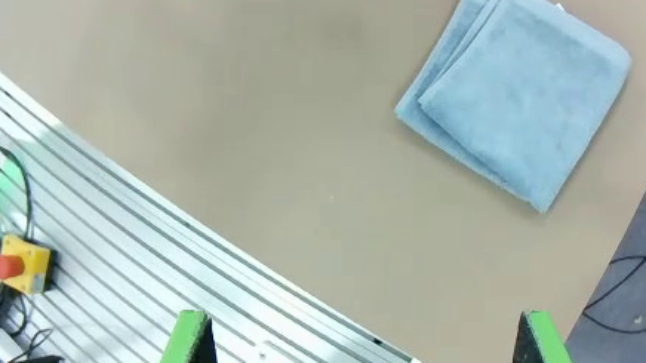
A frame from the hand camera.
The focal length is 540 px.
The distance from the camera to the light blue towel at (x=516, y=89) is 502 millimeters.
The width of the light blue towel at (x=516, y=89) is 179 millimeters.
